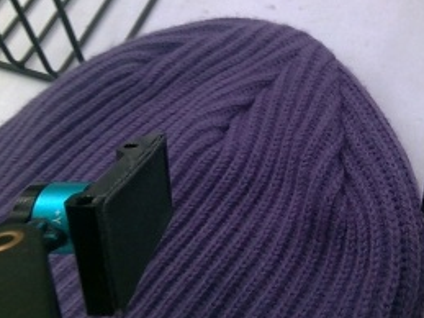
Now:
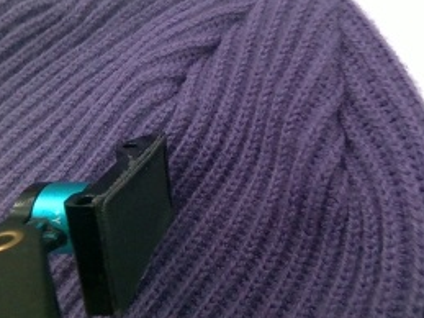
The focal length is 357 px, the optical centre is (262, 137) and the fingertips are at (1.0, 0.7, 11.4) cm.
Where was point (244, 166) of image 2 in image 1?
[271, 192]
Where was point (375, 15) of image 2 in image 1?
[369, 84]
